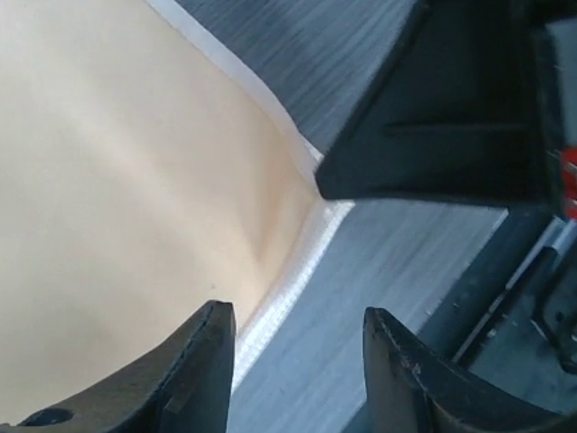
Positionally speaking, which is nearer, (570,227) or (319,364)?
(319,364)

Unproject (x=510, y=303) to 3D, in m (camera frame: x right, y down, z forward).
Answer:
(0.131, 0.051, 0.311)

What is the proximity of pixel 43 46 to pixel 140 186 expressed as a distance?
6.2cm

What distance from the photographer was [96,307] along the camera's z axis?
0.699 ft

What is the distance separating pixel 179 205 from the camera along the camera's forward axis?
0.748 feet

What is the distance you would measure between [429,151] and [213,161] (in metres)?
0.101

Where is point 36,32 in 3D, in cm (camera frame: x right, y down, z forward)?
(-9.3, -6.8, 20.6)

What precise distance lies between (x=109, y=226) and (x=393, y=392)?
15.1 centimetres

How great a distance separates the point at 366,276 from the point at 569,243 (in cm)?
14.9

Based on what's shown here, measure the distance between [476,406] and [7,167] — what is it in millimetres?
186

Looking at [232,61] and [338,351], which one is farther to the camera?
[338,351]

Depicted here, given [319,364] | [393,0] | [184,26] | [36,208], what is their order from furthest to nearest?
1. [393,0]
2. [319,364]
3. [184,26]
4. [36,208]

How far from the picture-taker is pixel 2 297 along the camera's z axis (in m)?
0.199

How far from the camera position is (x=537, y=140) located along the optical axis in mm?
133

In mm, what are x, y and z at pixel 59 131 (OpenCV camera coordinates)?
(-86, -32, 209)

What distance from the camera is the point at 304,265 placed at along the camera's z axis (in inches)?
9.93

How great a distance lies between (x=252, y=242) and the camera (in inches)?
9.51

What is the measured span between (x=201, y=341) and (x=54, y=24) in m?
0.153

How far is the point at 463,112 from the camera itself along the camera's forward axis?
0.155 metres

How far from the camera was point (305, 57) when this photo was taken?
0.254m

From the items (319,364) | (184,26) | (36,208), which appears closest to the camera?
(36,208)

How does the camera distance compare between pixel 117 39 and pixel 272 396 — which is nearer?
pixel 117 39

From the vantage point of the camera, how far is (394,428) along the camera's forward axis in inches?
3.84
